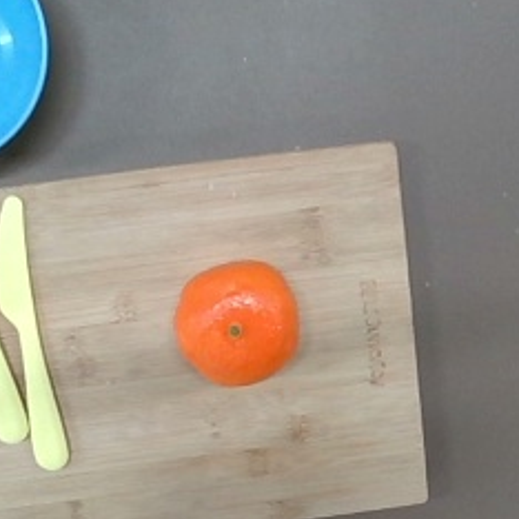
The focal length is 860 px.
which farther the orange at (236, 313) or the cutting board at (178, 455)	cutting board
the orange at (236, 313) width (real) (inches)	2.7
